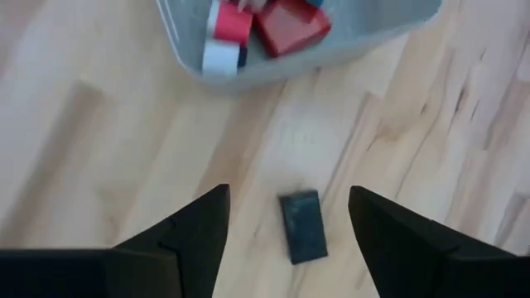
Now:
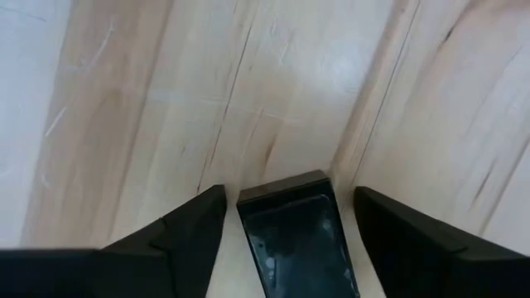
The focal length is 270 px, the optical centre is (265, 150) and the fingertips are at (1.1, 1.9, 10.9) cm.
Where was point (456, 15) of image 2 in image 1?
[372, 139]
